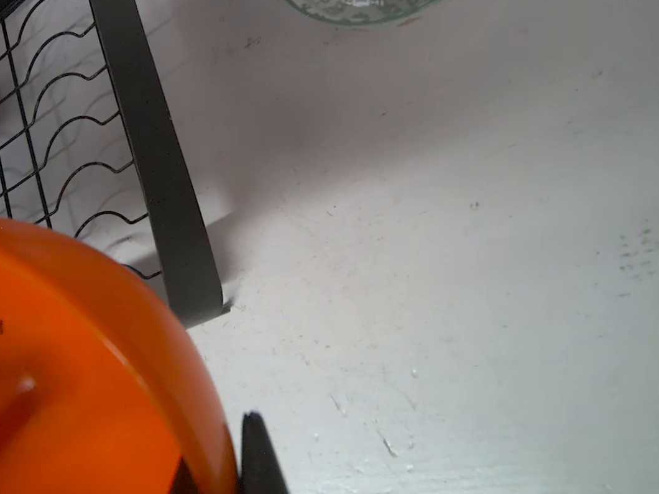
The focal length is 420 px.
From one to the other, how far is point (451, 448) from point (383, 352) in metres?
0.049

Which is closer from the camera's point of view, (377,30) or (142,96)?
(142,96)

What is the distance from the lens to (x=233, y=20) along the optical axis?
0.259 metres

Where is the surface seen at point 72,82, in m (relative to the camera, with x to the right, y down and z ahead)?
(-0.189, -0.113, 0.266)

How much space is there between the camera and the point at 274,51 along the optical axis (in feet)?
0.828

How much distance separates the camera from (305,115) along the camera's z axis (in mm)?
249

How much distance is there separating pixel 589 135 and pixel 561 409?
0.115 meters

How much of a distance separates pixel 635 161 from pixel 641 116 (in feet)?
0.062

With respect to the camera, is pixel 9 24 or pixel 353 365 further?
pixel 9 24

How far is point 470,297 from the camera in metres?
0.231

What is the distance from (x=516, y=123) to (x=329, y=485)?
0.656ft

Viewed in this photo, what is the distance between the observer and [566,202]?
0.222 metres

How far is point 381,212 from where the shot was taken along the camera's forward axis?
0.240 m

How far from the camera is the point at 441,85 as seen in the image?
0.762ft

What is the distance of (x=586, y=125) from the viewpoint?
219mm

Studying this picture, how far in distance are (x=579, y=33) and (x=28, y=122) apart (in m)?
0.352

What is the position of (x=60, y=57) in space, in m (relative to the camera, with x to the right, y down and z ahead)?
(-0.203, -0.135, 0.269)

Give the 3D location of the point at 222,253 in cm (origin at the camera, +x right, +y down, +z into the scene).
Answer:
(-6.9, 0.4, 26.1)

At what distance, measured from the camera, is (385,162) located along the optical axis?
0.239 meters

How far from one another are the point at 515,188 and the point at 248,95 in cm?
15.3

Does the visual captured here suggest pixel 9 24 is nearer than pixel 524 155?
No
